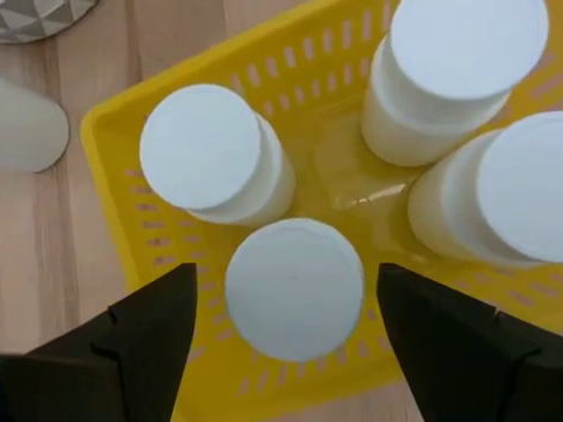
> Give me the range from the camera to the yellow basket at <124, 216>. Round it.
12 cm
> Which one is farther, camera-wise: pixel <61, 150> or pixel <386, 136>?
pixel <61, 150>
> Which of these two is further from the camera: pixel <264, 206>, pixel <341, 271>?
pixel <264, 206>
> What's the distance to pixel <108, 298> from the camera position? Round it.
18 cm
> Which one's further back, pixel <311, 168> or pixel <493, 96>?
pixel <311, 168>
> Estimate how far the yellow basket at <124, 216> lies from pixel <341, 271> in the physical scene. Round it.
7 cm
